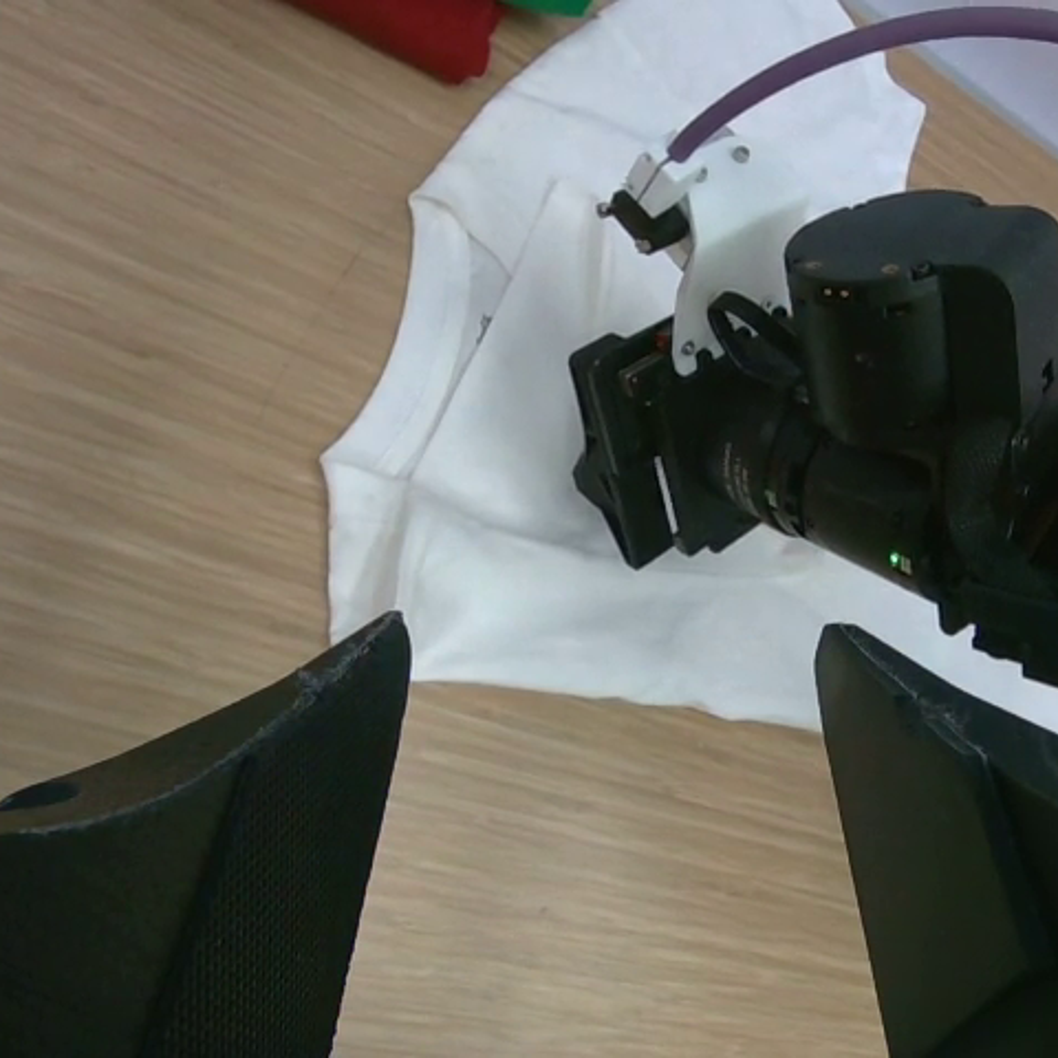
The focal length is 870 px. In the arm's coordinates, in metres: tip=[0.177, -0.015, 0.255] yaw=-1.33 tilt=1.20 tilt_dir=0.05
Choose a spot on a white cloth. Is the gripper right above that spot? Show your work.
White cloth: at (463, 530)
Going straight down, the gripper lands at: (362, 721)
Offset right in the picture ≈ 0.038 m
Offset up in the picture ≈ 0.087 m
Picture right, in the arm's axes = (cos(yaw), sin(yaw)) = (cos(-1.33), sin(-1.33)) = (0.238, -0.971)
Picture up, in the arm's axes = (-sin(yaw), cos(yaw)) = (0.971, 0.238)
Move = offset right × picture right + offset up × picture up = 0.038 × (0.238, -0.971) + 0.087 × (0.971, 0.238) = (0.094, -0.016) m
New position = tip + move = (0.177, -0.015) + (0.094, -0.016) = (0.271, -0.031) m
Distance to move = √(0.094² + (-0.016)²) = 0.095 m
Lined up (within 0.02 m)? 0.095 ≥ 0.02, so no
